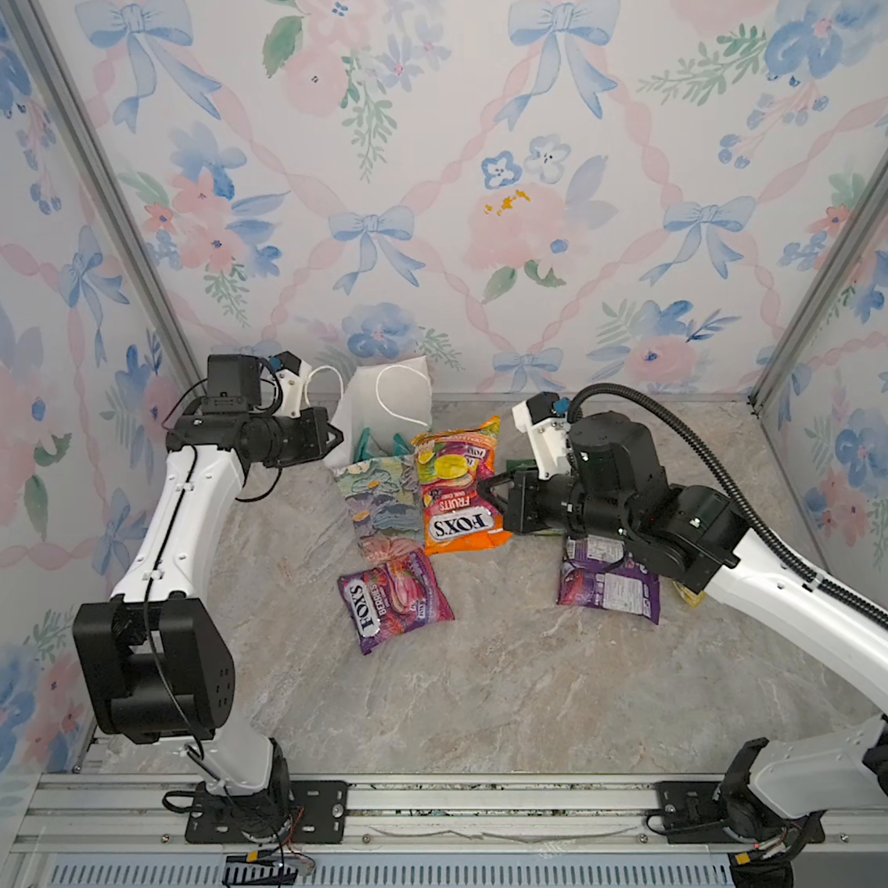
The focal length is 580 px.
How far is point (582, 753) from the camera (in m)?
0.807
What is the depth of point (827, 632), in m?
0.443
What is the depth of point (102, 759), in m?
0.798
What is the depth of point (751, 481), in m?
1.097
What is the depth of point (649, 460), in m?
0.519
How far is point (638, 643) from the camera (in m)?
0.902
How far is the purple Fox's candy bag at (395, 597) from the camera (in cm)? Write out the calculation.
Edge pixels: (351, 615), (439, 579)
Actual size ≈ 14.7 cm
Apparent size = √((439 − 351)² + (615 − 579)²) = 95 px
Depth = focal length × actual size ÷ apparent size = 580 × 14.7 ÷ 95 = 89.7 cm
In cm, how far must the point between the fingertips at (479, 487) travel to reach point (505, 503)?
4.1
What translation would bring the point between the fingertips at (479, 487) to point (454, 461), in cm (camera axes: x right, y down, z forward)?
-3.0, -3.2, 1.7
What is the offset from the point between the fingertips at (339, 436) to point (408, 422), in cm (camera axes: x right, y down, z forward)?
10.2, -1.8, -1.7
